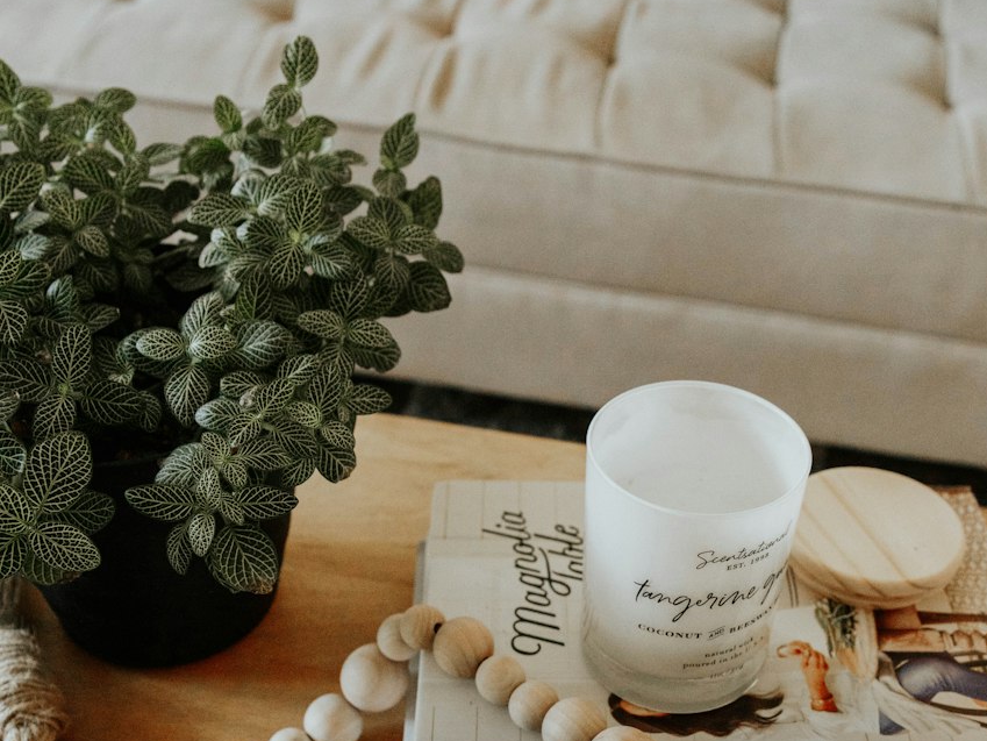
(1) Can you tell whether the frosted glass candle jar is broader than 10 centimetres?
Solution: no
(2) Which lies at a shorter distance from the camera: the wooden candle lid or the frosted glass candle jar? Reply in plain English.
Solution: The frosted glass candle jar is in front.
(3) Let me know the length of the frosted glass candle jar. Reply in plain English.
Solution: Looks like 11.8 centimetres.
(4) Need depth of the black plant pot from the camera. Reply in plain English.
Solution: 61.4 centimetres, roughly.
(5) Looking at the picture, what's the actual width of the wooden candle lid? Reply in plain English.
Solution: Something like 6.8 centimetres.
